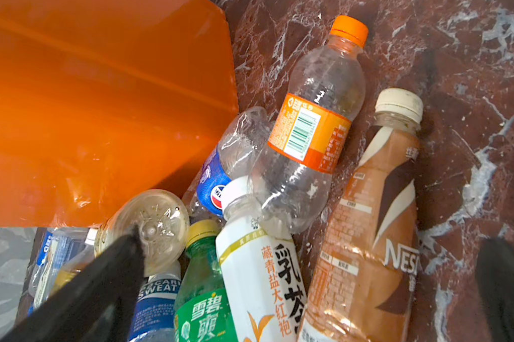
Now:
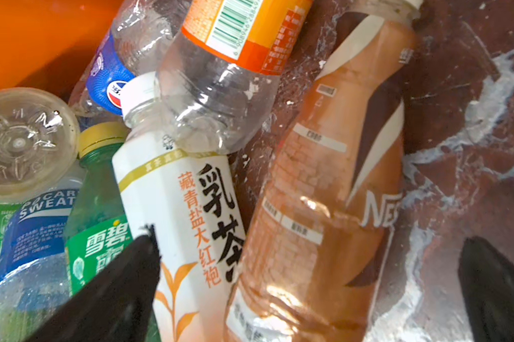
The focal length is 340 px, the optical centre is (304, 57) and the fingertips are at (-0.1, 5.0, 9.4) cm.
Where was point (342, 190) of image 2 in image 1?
[369, 237]
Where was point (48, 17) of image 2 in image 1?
[171, 143]
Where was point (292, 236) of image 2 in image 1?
[338, 270]
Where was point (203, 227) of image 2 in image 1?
[278, 288]
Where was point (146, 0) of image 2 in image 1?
[242, 127]
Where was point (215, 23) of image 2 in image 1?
[289, 137]
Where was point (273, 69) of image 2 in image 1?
[326, 168]
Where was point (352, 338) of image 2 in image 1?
out of view
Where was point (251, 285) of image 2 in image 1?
[313, 310]
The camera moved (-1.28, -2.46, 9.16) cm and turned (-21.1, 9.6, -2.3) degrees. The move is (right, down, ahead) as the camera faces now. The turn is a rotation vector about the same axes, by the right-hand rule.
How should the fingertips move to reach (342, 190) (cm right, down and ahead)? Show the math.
Same point in image 1: (369, 237)
Lens distortion: small
Without the rotation = (369, 237) rotated by (21.1, -9.6, 2.3) degrees = (303, 97)
Disparity in y = 97 - 190 = -93 px
Pixels from centre = 97 - 57 = 40 px
Depth = (focal length × move down - pixels from centre × move ahead) / disparity = (340 × (-2.46) - 40 × 9.16) / (-93) = (-836.4 - 366.4) / (-93) = -1202.8 / (-93) = 12.9 cm
Right of the camera ≈ 1.4 cm
Down from the camera ≈ 4.7 cm
Offset = (right, down, depth) - fingertips = (1.4, 4.7, 12.9) - (-0.1, 5.0, 9.4) = (1.5, -0.3, 3.5) cm
Between the fingers? no
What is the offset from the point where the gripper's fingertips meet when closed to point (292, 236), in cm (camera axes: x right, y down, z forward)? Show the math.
Same point in image 1: (338, 270)
Lens distortion: small
Without the rotation = (338, 270) rotated by (21.1, -9.6, 2.3) degrees = (274, 123)
Disparity in y = 123 - 236 = -113 px
Pixels from centre = 123 - 57 = 66 px
Depth = (focal length × move down - pixels from centre × move ahead) / disparity = (340 × (-2.46) - 66 × 9.16) / (-113) = (-836.4 - 604.56) / (-113) = -1440.96 / (-113) = 12.8 cm
Right of the camera ≈ -0.5 cm
Down from the camera ≈ 6.3 cm
Offset = (right, down, depth) - fingertips = (-0.5, 6.3, 12.8) - (-0.1, 5.0, 9.4) = (-0.4, 1.3, 3.4) cm
Between the fingers? no
